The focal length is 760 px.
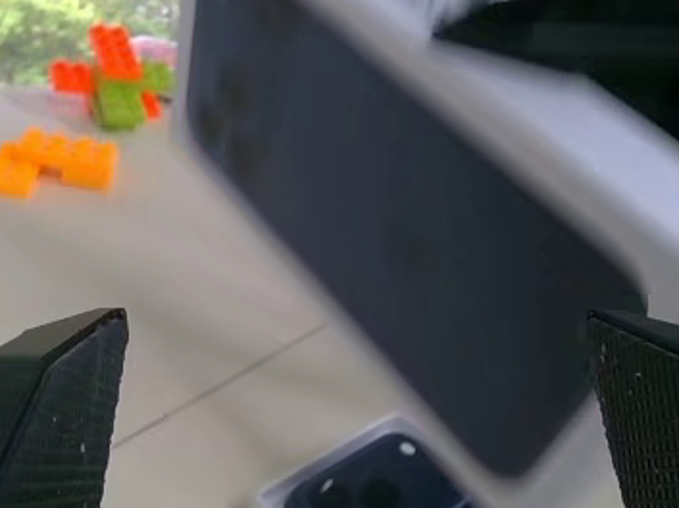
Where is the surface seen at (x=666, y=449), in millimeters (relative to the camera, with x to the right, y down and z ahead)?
(35, 21, 84)

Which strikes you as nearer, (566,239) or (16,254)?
(566,239)

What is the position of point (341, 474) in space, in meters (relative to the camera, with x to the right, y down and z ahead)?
(0.001, 0.085, 0.291)

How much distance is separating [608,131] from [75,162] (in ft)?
1.301

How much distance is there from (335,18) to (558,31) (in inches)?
2.20

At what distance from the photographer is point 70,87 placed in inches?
23.36

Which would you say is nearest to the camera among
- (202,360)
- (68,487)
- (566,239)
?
(68,487)

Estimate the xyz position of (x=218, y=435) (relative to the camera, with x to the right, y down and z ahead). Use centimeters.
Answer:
(-5.0, 7.6, 31.3)

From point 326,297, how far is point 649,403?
6.16 inches

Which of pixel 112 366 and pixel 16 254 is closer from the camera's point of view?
pixel 112 366

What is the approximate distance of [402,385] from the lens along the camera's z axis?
0.736 ft

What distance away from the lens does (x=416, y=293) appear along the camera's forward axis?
0.199 m

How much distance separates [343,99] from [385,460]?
0.534ft

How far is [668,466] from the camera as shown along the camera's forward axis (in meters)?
0.083

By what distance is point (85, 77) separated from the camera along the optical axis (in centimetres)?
59.2

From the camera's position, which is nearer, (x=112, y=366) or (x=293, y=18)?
(x=112, y=366)

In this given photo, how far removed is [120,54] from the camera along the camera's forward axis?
59.3cm

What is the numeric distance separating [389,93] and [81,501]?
0.127 meters

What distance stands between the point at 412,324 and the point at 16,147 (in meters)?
0.364

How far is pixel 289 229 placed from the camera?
242 mm

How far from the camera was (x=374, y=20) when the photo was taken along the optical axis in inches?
7.05

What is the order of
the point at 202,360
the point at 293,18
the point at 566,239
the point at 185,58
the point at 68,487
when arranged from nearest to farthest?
the point at 68,487 → the point at 566,239 → the point at 293,18 → the point at 185,58 → the point at 202,360

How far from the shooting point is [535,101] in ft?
0.529
